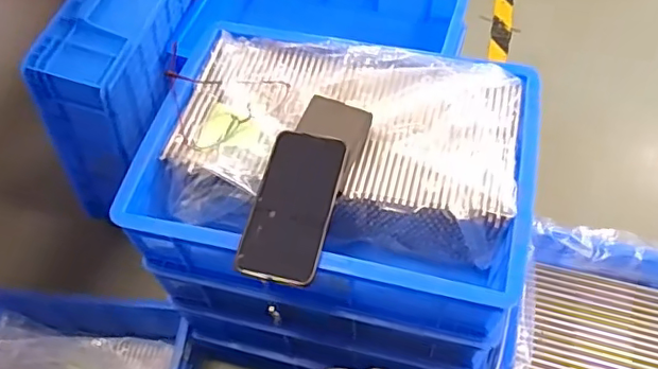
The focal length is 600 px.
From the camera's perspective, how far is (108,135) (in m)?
0.84

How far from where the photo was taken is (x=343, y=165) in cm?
60.2

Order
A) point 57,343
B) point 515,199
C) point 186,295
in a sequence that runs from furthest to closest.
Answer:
1. point 57,343
2. point 186,295
3. point 515,199

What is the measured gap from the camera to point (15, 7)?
5.265 feet

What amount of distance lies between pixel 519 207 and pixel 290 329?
332 millimetres

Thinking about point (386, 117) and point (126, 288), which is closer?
point (386, 117)

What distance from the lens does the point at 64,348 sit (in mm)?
813

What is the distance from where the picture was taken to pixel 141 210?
63.8 cm

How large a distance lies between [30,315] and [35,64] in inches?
14.62

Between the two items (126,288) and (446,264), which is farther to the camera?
(126,288)

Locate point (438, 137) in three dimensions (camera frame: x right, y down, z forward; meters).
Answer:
(0.121, -0.052, 0.654)

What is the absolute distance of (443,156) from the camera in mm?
639

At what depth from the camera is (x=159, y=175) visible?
0.66 metres

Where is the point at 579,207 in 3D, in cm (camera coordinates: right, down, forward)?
(42.9, 3.9, 101.8)

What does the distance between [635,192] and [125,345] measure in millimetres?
892

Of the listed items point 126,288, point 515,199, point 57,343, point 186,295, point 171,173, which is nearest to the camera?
point 515,199

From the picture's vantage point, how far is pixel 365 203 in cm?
62.6

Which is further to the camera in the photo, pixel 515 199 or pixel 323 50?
pixel 323 50

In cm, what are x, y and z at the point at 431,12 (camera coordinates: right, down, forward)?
(17.2, -29.0, 100.1)

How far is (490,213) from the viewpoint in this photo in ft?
1.94

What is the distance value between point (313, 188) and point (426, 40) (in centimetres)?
53.7

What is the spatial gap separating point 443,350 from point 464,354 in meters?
0.03

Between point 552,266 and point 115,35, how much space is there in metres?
0.68
